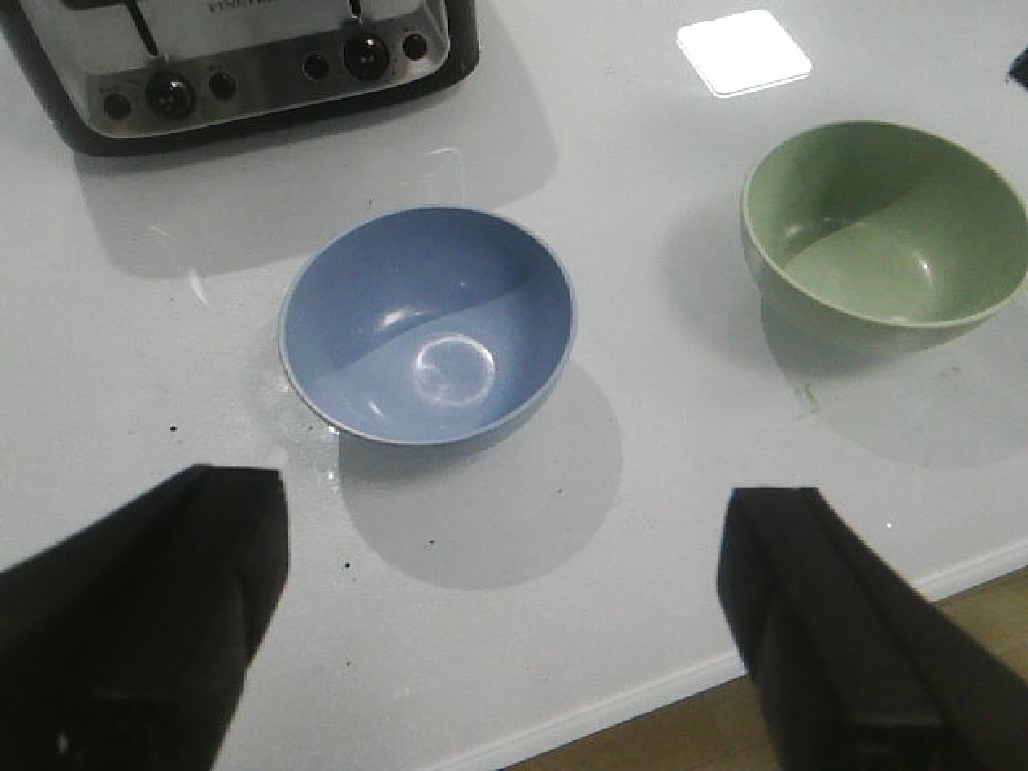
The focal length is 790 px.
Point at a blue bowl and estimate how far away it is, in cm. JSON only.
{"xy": [429, 326], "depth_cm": 41.3}
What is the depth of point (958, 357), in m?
0.399
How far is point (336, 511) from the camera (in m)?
0.364
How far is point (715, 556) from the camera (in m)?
0.347
